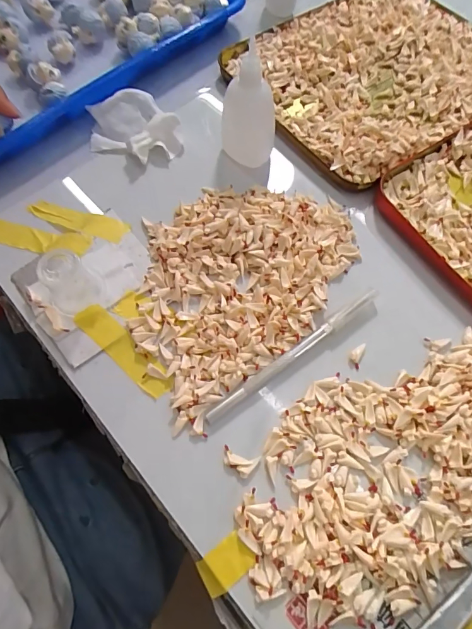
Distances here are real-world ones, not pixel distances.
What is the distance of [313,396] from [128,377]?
0.121m

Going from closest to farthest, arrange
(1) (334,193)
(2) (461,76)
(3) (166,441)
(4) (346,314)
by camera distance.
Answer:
1. (3) (166,441)
2. (4) (346,314)
3. (1) (334,193)
4. (2) (461,76)

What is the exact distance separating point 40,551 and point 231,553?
0.214 metres

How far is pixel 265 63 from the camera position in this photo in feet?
1.195

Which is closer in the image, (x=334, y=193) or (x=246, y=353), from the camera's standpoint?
(x=246, y=353)

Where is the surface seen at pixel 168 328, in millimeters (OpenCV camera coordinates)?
(-46, 9, 270)

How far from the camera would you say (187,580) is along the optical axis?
839 mm

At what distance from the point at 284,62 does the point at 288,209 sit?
16.9 centimetres

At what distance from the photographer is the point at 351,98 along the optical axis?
0.354 metres

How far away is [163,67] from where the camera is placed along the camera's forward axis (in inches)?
14.81

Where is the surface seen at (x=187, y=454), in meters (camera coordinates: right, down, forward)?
(-0.030, 0.086, 0.240)

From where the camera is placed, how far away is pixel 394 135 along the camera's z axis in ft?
1.056

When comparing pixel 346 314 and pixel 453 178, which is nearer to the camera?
pixel 346 314

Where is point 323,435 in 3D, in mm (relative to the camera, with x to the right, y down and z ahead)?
(54, 74, 241)

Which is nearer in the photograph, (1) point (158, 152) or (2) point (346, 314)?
(2) point (346, 314)

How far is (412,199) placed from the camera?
0.311 meters

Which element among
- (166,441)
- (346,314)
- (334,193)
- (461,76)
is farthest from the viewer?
(461,76)

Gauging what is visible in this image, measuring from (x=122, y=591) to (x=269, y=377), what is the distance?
28.3 cm

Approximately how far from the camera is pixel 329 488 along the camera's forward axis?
0.742 feet

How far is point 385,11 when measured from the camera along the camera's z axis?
397 mm

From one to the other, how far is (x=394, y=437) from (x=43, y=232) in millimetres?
290

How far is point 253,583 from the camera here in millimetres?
211

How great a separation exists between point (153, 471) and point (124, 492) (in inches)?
7.27
